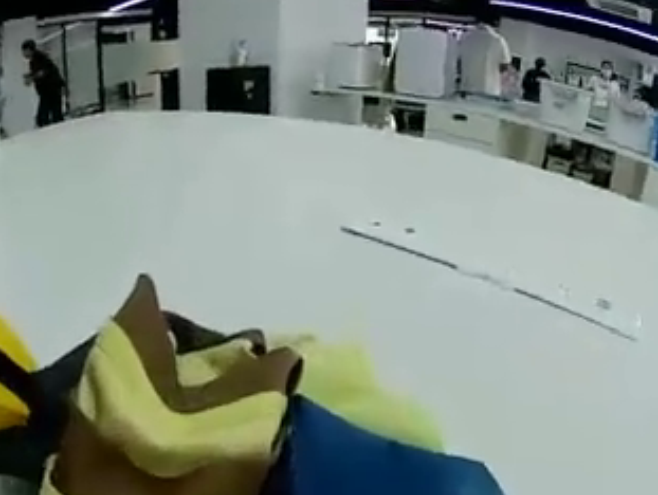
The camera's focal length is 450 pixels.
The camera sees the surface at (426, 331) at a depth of 28.6 centimetres.
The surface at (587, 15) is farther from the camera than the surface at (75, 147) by 404.3 centimetres.
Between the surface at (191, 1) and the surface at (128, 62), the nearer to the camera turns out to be the surface at (191, 1).
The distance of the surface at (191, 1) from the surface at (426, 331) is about 334.1 centimetres.
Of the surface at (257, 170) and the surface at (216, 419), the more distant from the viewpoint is the surface at (257, 170).
